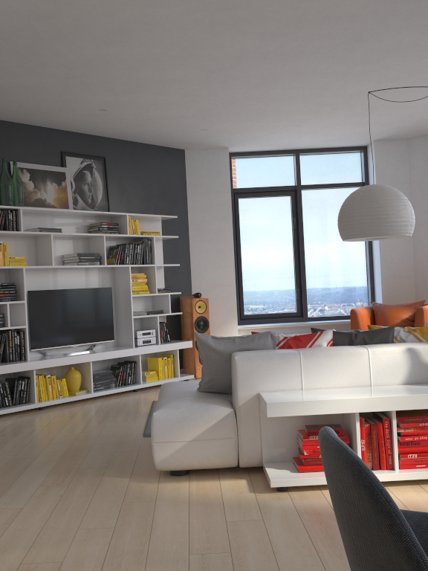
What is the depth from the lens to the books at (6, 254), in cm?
663.6
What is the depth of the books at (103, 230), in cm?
760.6
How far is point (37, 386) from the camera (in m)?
6.654
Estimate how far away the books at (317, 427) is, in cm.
378.9
